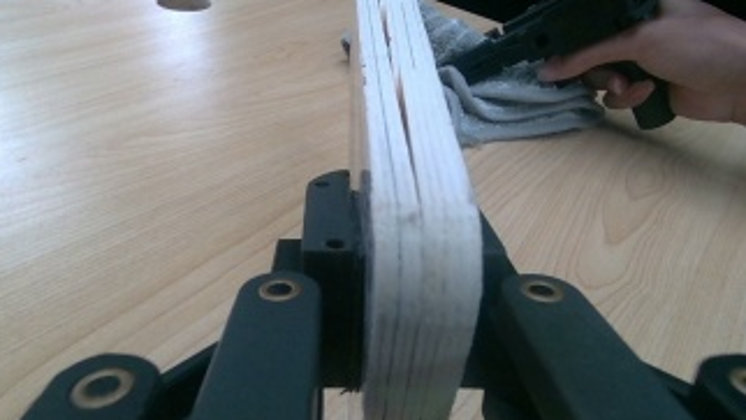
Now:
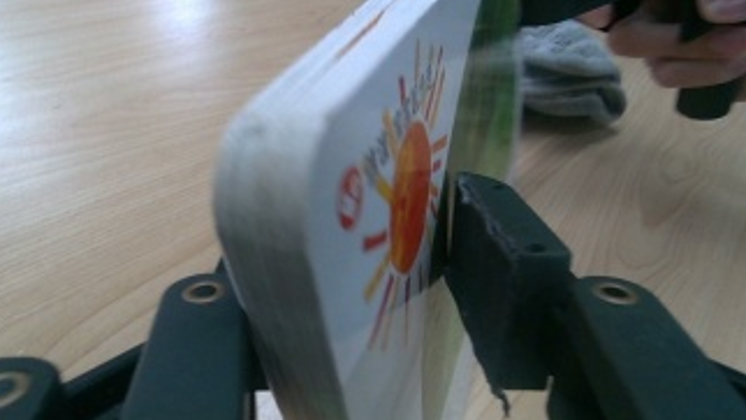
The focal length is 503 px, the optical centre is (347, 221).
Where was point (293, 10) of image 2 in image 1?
[263, 47]
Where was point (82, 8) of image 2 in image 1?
[56, 59]
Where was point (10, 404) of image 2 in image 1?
on the gripper
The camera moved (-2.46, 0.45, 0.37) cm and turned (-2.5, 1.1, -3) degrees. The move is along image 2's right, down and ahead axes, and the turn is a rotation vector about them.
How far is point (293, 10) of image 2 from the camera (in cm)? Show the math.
In image 1: (263, 47)
Lens distortion: small
Without the rotation = (263, 47) rotated by (2.5, -1.1, 3) degrees = (262, 17)
Shift in x = 262 − 293 = -31 px
Pixels from centre = 262 − 347 = -85 px
Depth = (focal length × move right − pixels from centre × move ahead) / shift = (503 × (-2.46) − (-85) × 0.37) / (-31) = (-1237.38 − (-31.45)) / (-31) = -1205.93 / (-31) = 38.9 cm
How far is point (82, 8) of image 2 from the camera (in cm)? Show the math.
In image 1: (56, 59)
Lens distortion: small
Without the rotation = (56, 59) rotated by (2.5, -1.1, 3) degrees = (48, 17)
Shift in x = 48 − 82 = -34 px
Pixels from centre = 48 − 347 = -299 px
Depth = (focal length × move right − pixels from centre × move ahead) / shift = (503 × (-2.46) − (-299) × 0.37) / (-34) = (-1237.38 − (-110.63)) / (-34) = -1126.75 / (-34) = 33.1 cm
